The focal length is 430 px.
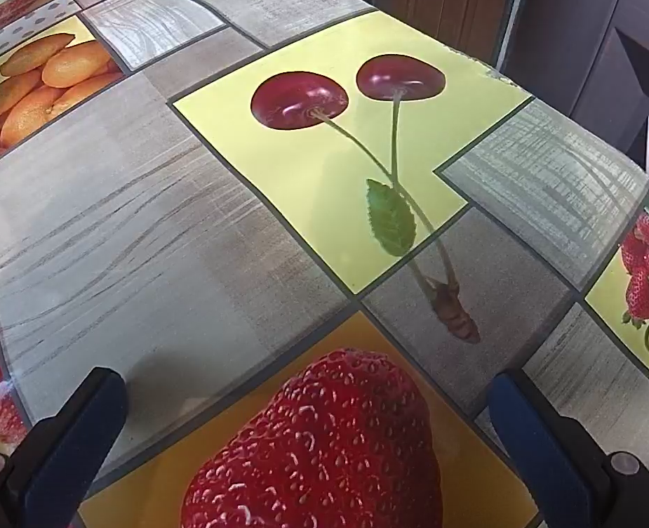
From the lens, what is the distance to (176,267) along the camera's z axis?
129mm

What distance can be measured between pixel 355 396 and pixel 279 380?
0.80 inches

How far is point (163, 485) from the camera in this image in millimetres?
95

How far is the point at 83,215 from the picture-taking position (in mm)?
139

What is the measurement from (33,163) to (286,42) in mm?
132

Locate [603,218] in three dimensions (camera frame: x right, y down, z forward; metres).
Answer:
(0.101, -0.015, 0.133)

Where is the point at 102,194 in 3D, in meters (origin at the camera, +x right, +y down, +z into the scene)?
(-0.082, -0.025, 0.144)

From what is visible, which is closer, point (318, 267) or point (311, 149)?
point (318, 267)

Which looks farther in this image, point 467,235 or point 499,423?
point 467,235

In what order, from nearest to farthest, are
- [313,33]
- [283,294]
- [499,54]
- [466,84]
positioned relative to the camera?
[283,294] < [466,84] < [313,33] < [499,54]

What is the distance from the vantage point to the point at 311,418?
10.6 cm

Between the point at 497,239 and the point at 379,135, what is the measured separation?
0.058 metres

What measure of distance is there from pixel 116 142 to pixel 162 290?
3.00 inches

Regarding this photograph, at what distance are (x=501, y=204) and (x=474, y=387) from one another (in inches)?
2.53

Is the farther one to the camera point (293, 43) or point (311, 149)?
point (293, 43)

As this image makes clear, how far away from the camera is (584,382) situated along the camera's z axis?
0.108m

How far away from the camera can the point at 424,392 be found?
11.0 cm

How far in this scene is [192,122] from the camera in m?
0.163

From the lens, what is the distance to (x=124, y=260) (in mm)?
130

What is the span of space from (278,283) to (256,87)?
0.313ft

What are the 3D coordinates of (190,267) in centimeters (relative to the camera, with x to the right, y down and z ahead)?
(-4.1, 0.1, 12.9)

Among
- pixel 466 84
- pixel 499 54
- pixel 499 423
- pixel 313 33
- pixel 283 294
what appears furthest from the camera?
pixel 499 54

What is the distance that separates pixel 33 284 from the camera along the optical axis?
0.124 metres
